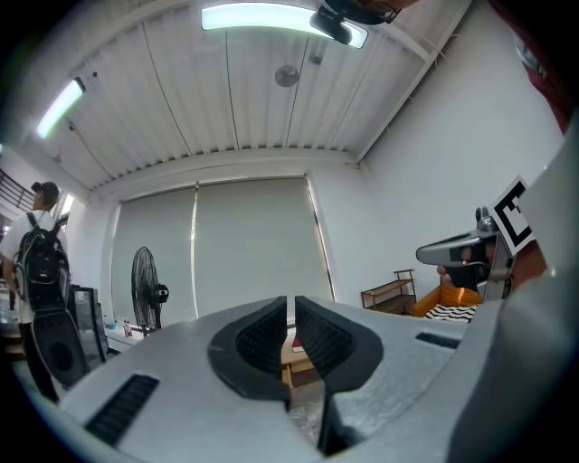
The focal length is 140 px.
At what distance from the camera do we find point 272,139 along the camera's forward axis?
1.753 meters

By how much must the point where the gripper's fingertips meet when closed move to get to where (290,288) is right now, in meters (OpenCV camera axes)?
(-0.022, 0.682, 1.507)

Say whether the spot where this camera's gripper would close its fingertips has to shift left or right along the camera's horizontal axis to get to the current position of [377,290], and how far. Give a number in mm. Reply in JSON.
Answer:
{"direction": "right", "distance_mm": 1038}

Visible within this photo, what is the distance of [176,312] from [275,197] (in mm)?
2049

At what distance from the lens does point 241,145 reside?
5.642ft

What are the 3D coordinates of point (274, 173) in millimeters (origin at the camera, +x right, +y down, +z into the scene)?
(-266, -851, 1990)

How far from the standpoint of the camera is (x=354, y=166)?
2201 millimetres

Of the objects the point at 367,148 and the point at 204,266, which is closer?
the point at 204,266

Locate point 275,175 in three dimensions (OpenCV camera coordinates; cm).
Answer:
(-25.3, -81.5, 201.1)

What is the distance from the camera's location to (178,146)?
54.41 inches

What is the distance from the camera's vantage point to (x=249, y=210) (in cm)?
182.2

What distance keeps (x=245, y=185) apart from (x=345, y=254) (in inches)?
66.68

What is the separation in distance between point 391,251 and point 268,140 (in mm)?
2469

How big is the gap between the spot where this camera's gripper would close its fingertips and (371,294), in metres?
1.630

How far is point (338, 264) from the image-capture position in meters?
1.612

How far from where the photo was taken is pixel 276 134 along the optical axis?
1.674 metres

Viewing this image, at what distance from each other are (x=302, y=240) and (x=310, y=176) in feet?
3.209

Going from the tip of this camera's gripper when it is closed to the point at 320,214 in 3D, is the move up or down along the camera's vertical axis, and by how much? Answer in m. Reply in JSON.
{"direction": "up", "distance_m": 0.248}

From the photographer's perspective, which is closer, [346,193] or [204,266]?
[204,266]

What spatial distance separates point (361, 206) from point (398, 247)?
82.7cm

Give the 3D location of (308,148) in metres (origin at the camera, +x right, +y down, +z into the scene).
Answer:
(0.270, -1.284, 1.998)

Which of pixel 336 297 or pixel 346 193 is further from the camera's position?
pixel 346 193

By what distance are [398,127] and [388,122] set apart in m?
0.158

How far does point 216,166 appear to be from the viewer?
5.678ft

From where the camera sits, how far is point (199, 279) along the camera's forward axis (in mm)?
1443
